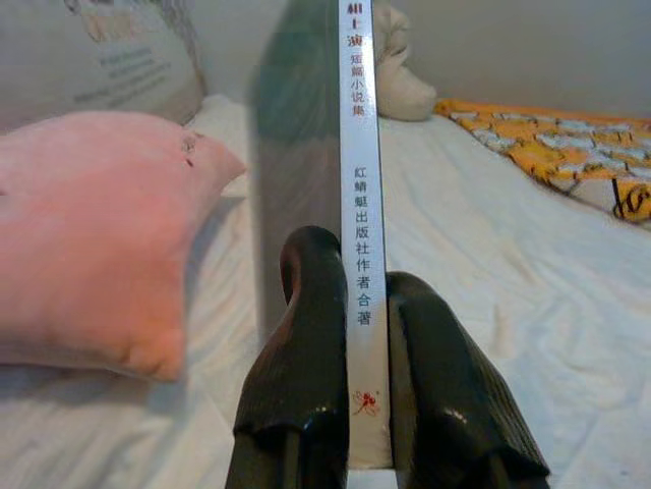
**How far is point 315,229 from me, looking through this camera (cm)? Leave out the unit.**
10.1

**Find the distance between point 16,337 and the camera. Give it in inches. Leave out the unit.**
10.7

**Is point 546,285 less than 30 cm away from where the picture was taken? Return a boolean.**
False

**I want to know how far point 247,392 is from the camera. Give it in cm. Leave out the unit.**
6.4

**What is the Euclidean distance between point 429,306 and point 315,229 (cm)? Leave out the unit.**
3.6

